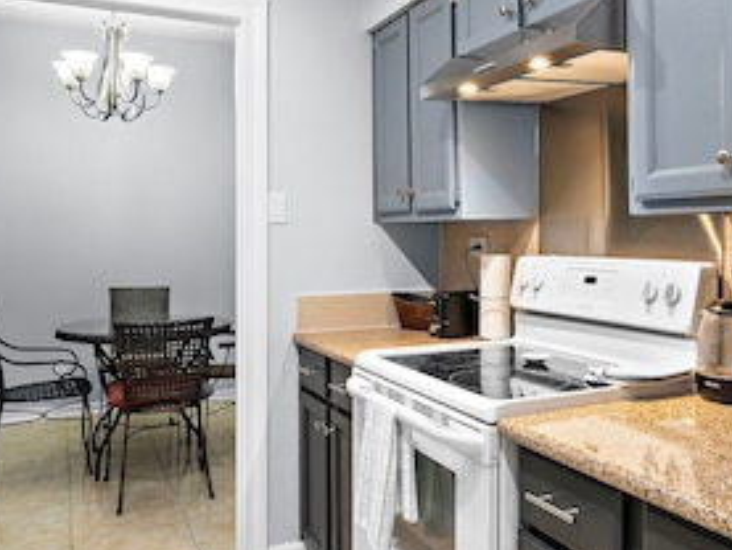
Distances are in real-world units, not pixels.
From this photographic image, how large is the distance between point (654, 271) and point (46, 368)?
4517 millimetres

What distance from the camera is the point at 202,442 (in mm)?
3954

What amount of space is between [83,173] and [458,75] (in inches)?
155

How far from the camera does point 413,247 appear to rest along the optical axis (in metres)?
3.17

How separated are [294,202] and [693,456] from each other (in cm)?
197

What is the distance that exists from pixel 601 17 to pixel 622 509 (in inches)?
41.3

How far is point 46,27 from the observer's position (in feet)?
17.2

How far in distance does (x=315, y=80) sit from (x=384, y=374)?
1.39 meters

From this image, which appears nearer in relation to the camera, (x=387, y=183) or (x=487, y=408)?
(x=487, y=408)

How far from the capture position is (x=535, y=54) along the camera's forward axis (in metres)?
1.76

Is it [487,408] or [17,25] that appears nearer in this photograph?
[487,408]

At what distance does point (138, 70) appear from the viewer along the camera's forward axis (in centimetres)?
409

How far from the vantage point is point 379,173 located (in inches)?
119

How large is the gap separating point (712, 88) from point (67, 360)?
473cm

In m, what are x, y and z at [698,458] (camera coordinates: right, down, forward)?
(0.56, 0.30, 1.23)

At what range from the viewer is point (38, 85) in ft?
17.2

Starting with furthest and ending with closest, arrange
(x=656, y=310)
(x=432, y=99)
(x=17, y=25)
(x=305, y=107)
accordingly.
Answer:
(x=17, y=25)
(x=305, y=107)
(x=432, y=99)
(x=656, y=310)

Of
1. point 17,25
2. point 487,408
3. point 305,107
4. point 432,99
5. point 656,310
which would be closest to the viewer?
point 487,408

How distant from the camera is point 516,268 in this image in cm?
251

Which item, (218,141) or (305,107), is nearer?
(305,107)

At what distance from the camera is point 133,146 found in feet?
18.0

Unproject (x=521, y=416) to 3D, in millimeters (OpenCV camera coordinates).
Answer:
(326, 288, 1548)

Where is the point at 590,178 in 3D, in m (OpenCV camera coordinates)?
(0.71, -0.31, 2.31)
